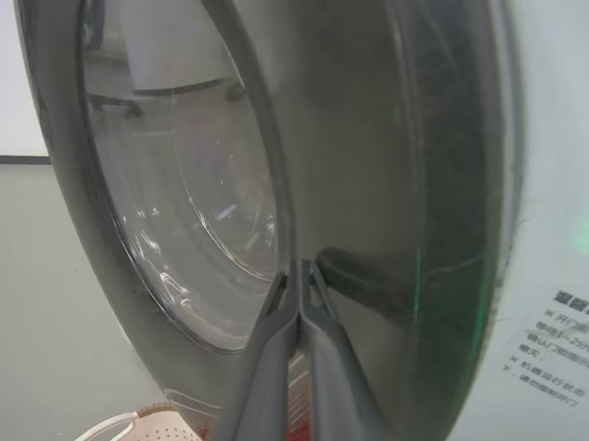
In camera coordinates, the spot at pixel (25, 361) has a depth of 55.0 cm.
Measured from the camera, the spot at pixel (69, 371) is 54.9 cm away.
Between the spot at pixel (84, 416) and the spot at pixel (132, 361), the one that lies farther from the camera is the spot at pixel (132, 361).
